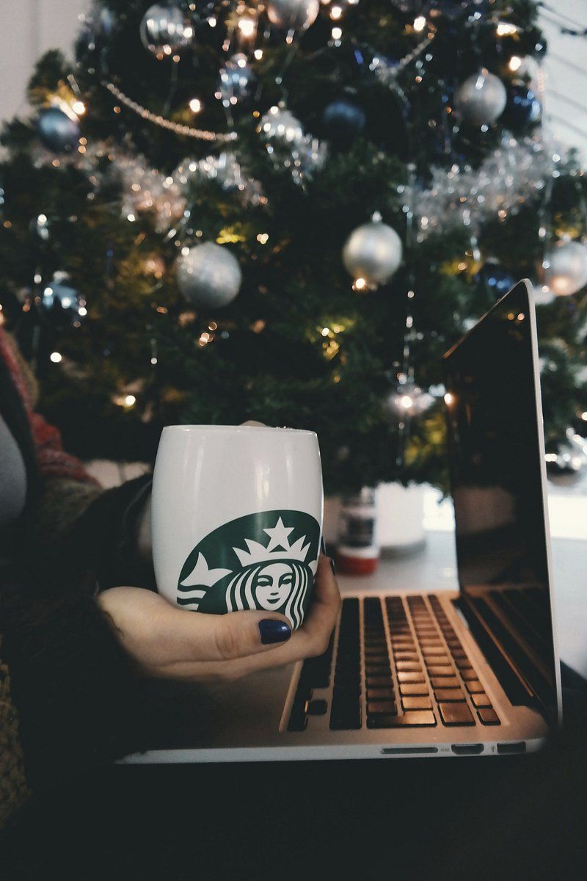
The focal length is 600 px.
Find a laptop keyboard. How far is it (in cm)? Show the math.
Position in the image: (393, 670)
Opposite edges: (300, 674), (472, 669)
Span in pixels = √((472 - 300)² + (674 - 669)²) = 172 px
Physical span ≈ 10.0 cm
Depth = focal length · physical span / span in pixels = 600 · 10.0 / 172 = 34.9 cm
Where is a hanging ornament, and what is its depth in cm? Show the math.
Position in the image: (208, 276)
Opposite edges: (190, 247), (227, 305)
Span in pixels = √((227 - 190)² + (305 - 247)²) = 69 px
Physical span ≈ 7.8 cm
Depth = focal length · physical span / span in pixels = 600 · 7.8 / 69 = 67.8 cm
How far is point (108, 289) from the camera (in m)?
0.877
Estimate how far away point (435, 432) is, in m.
0.819
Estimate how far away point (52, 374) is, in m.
0.910
